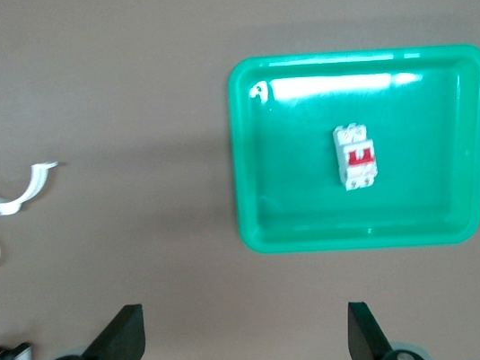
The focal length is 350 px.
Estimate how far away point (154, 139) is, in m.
0.486
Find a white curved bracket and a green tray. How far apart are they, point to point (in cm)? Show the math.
White curved bracket: at (6, 207), depth ≈ 49.4 cm
Green tray: at (419, 100), depth ≈ 46.8 cm
Offset across the image ≈ 59.9 cm
Depth offset = 49.4 − 46.8 = 2.6 cm
Distance = √(offset across the image² + depth offset²) = √(59.9² + 2.6²) = 60.0 cm
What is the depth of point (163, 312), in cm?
54.1
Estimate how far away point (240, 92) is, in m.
0.451
